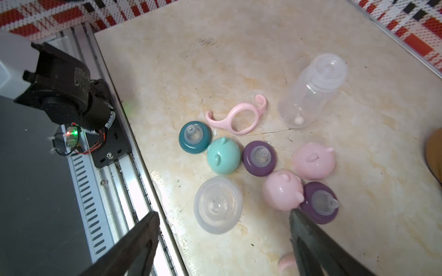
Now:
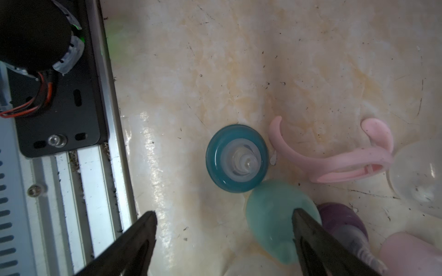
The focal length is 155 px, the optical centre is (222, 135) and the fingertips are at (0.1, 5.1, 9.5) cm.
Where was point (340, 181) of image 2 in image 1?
[250, 129]
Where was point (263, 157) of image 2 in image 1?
[205, 130]
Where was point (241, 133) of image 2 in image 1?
[191, 123]
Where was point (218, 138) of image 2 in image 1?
[181, 130]
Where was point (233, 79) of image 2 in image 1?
[184, 104]
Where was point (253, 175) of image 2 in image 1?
[201, 139]
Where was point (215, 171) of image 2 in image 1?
[185, 146]
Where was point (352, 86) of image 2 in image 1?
[245, 85]
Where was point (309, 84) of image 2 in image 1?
[222, 92]
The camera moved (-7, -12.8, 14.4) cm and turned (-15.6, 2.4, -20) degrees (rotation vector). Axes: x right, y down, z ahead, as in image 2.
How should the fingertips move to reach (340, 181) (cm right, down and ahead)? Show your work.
Same point in image 1: (250, 129)
Lens distortion: small
Corrected for the turn = (250, 129) rotated by (15.6, -2.4, 20) degrees = (252, 96)
Parallax in x = 252 − 340 = -88 px
Pixels from centre = 252 − 222 = 30 px
Depth = (focal length × move right − pixels from centre × move ahead) ÷ parallax = (155 × (-7) − 30 × 14.4) ÷ (-88) = (-1085 − 432) ÷ (-88) = -1517 ÷ (-88) = 17.2 cm
Right of the camera ≈ 13.1 cm
Down from the camera ≈ 4.7 cm
Offset = (right, down, depth) − fingertips = (13.1, 4.7, 17.2) − (0.1, 5.1, 9.5) = (13.0, -0.4, 7.7) cm
Between the fingers? no
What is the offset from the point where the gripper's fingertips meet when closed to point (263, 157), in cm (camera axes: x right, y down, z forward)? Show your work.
Same point in image 1: (205, 130)
Lens distortion: small
Corrected for the turn = (205, 130) rotated by (15.6, -2.4, 20) degrees = (208, 80)
Parallax in y = 80 − 157 = -77 px
Pixels from centre = 80 − 135 = -55 px
Depth = (focal length × move down − pixels from centre × move ahead) ÷ parallax = (155 × (-12.8) − (-55) × 14.4) ÷ (-77) = (-1984 − (-792)) ÷ (-77) = -1192 ÷ (-77) = 15.5 cm
Right of the camera ≈ 4.1 cm
Down from the camera ≈ 2.0 cm
Offset = (right, down, depth) − fingertips = (4.1, 2.0, 15.5) − (0.1, 5.1, 9.5) = (4.0, -3.1, 6.0) cm
Between the fingers? no
